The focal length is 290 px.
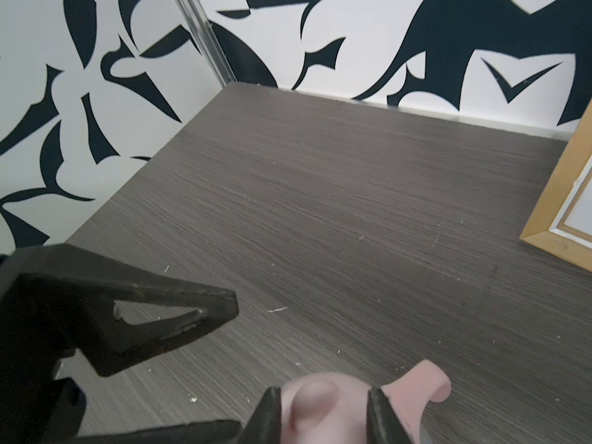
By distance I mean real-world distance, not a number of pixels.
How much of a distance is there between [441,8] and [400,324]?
1.156 ft

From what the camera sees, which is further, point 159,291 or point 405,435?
point 159,291

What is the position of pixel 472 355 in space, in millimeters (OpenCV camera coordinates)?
(151, 107, 233)

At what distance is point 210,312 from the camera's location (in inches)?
5.33

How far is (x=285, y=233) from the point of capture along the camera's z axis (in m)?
0.387

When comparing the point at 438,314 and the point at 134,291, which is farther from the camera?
the point at 438,314

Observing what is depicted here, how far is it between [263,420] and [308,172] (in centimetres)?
38.2

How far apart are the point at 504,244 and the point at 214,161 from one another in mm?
460

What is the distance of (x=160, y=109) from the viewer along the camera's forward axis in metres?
0.674

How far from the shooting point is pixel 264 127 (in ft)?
1.808

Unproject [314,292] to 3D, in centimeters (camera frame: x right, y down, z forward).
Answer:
(2.2, 7.4, 32.3)

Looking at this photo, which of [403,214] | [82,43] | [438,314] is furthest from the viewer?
[82,43]

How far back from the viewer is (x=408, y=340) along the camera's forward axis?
259 millimetres

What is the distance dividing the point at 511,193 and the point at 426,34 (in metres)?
0.223

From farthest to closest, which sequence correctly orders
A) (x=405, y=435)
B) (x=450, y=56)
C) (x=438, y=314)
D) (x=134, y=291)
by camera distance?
(x=450, y=56) → (x=438, y=314) → (x=134, y=291) → (x=405, y=435)

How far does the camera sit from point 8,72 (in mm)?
506

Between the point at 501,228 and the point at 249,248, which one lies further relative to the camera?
the point at 249,248

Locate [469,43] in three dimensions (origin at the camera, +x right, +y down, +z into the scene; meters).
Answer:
(0.216, -0.207, 0.352)

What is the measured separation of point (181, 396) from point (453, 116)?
473mm

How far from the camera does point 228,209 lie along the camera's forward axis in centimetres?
45.5

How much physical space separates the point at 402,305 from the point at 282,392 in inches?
8.05

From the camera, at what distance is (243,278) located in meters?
0.370

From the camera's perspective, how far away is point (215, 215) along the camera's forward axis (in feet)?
1.503
